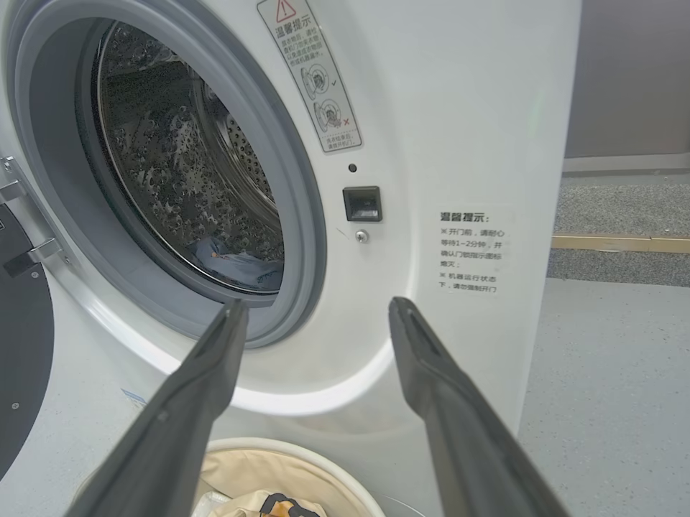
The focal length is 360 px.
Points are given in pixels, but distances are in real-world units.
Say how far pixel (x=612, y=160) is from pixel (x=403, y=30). I get 1050 mm.
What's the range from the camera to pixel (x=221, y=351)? I'd say 81 mm.
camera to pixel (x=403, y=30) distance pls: 145 mm from the camera.
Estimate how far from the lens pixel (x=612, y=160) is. Estimated at 944 mm.
